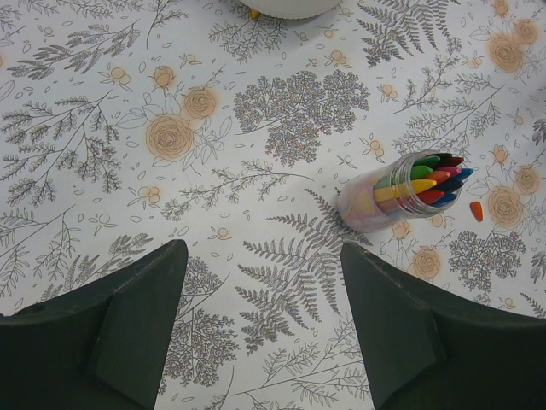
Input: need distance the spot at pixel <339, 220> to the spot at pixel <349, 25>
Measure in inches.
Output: 7.8 inches
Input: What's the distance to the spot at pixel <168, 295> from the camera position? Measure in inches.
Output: 4.9 inches
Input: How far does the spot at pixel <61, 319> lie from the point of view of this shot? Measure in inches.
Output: 2.5 inches
